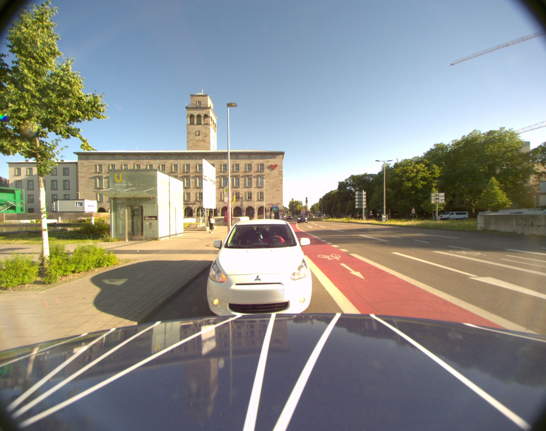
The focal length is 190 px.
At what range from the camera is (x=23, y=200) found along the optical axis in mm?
46898

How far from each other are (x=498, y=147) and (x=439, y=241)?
70720mm

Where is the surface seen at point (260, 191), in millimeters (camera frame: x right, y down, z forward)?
(-3828, -7584, 56003)

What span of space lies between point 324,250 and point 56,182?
85.7 meters

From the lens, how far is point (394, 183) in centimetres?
5553

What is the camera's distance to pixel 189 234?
16.0 metres

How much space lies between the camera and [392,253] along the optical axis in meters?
7.83

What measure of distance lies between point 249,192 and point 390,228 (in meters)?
48.0

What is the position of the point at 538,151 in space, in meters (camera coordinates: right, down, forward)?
(69.63, -17.43, 50.49)

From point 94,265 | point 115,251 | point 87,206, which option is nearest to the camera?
point 94,265

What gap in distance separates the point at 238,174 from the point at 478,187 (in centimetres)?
6325

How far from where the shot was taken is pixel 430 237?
1197 centimetres

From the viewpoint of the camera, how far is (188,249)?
9.23 metres

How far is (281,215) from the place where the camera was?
5587 cm

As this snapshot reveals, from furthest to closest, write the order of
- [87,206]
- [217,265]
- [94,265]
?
[87,206] > [94,265] > [217,265]

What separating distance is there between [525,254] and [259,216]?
54501 millimetres

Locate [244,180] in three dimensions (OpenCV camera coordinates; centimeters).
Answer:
(-849, -1096, 5581)

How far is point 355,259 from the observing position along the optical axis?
7.01m

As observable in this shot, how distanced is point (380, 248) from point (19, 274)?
11.4 metres

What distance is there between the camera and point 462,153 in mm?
55719

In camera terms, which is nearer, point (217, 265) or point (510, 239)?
point (217, 265)

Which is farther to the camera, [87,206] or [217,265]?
[87,206]
